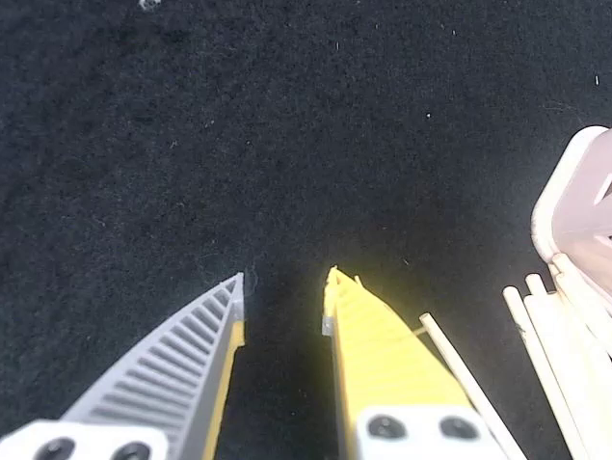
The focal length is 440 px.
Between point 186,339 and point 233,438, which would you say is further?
point 233,438

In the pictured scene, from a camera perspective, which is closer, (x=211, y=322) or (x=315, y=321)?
(x=211, y=322)

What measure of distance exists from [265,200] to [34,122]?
7.7cm

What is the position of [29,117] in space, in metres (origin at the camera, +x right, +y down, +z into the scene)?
(-0.086, -0.035, 0.135)

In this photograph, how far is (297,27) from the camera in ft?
0.541

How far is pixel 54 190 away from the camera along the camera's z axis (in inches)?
5.32

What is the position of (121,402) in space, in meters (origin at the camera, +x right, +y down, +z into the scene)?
(-0.033, 0.031, 0.078)

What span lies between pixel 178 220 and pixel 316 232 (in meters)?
0.048

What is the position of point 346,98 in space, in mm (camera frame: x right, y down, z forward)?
(16, -50, 168)

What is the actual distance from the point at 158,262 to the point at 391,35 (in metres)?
0.126

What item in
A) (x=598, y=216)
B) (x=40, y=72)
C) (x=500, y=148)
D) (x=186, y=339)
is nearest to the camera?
(x=186, y=339)

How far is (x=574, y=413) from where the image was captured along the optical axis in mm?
183

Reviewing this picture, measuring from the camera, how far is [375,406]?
8.2 centimetres

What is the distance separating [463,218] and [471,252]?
0.045ft

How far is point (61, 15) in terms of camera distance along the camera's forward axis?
0.140m

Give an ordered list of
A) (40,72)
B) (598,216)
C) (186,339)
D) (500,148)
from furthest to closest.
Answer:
1. (500,148)
2. (598,216)
3. (40,72)
4. (186,339)

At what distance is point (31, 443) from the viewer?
0.211 ft

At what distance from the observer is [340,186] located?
164 millimetres

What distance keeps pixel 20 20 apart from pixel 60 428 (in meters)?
0.131

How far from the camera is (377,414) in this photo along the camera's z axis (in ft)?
0.261

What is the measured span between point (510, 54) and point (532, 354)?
0.127m

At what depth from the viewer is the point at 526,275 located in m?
0.184

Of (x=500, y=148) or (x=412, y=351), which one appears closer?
(x=412, y=351)
